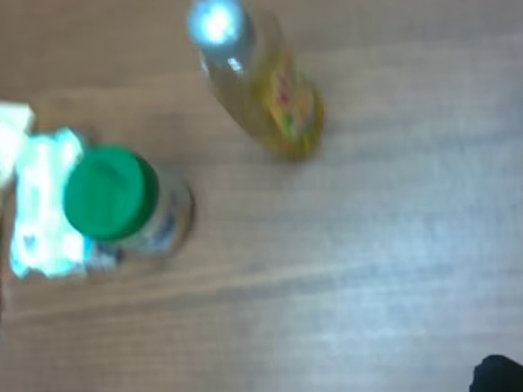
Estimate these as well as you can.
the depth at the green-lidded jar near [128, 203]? The camera is 14.2 inches from the green-lidded jar near [128, 203].
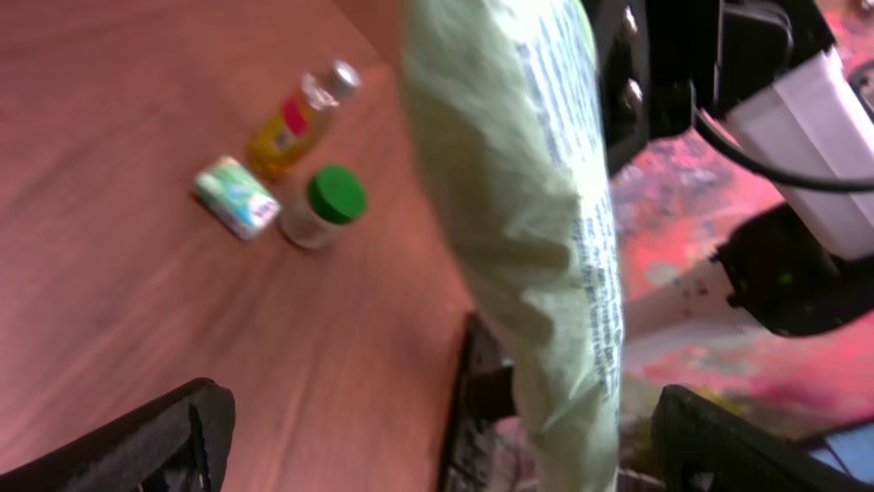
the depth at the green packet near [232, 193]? The camera is 17.2 inches from the green packet near [232, 193].
